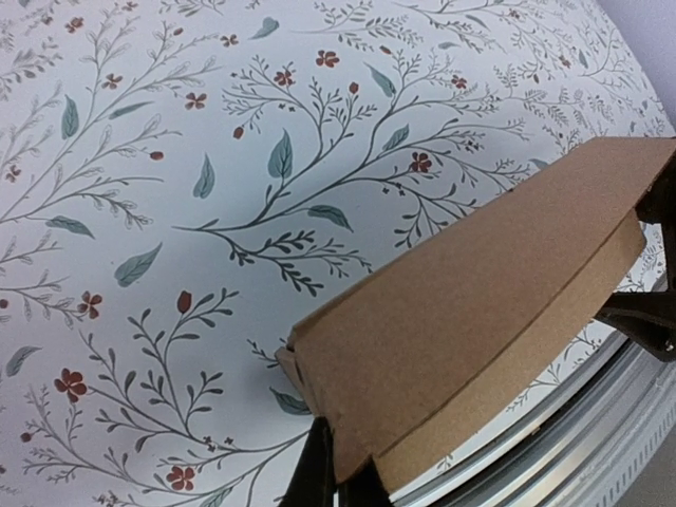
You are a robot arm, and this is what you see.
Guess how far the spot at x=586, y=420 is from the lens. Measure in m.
0.219 meters
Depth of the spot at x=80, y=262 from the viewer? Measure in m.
0.163 meters
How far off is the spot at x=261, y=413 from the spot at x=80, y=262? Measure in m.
0.127 meters
